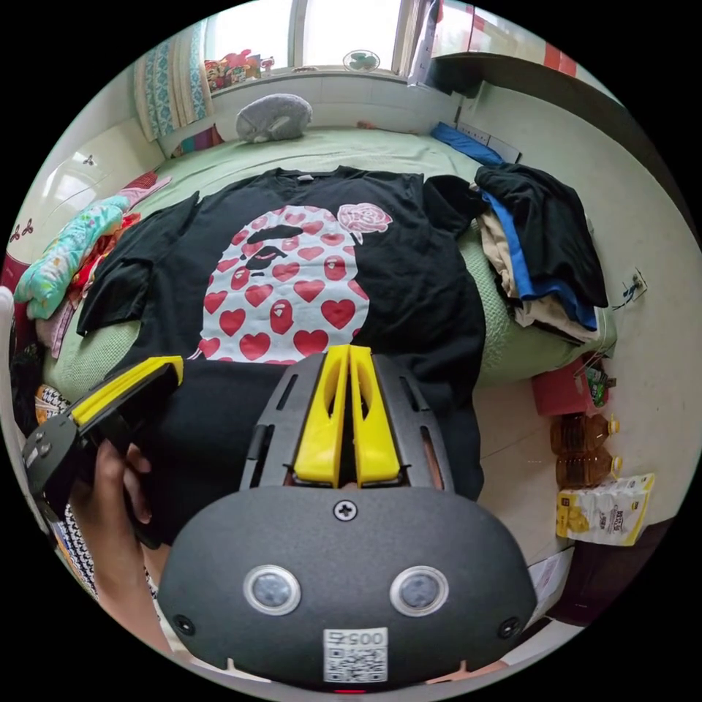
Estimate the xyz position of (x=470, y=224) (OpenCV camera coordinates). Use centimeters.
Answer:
(19.7, -21.7, 26.5)

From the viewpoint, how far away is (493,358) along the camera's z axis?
0.782 ft

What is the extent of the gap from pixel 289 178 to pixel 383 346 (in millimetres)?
423

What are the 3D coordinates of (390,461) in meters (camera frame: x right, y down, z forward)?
(0.013, 0.035, 0.061)

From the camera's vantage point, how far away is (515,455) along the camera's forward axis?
19.57 inches

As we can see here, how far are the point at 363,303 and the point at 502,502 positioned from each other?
767mm

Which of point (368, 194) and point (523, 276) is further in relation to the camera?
point (368, 194)

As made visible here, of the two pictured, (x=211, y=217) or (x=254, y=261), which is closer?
(x=254, y=261)

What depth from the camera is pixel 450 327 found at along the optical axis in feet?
0.708

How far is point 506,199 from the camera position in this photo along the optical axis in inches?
7.56

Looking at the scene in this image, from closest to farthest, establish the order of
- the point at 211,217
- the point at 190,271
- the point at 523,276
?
the point at 523,276
the point at 190,271
the point at 211,217

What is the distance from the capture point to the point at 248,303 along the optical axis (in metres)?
0.216

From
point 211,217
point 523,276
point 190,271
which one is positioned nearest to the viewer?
point 523,276

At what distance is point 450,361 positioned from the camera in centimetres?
20.1

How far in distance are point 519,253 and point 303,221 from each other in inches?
12.14

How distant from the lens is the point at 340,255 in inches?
9.50

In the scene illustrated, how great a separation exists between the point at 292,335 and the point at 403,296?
5.11 inches

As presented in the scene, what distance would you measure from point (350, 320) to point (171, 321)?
24.2cm

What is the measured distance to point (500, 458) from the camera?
1.645ft

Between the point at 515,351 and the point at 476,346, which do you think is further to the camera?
the point at 515,351

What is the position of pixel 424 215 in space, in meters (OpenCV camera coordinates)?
(0.115, -0.221, 0.269)

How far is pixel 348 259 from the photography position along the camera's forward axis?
238 mm

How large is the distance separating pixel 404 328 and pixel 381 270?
0.078m
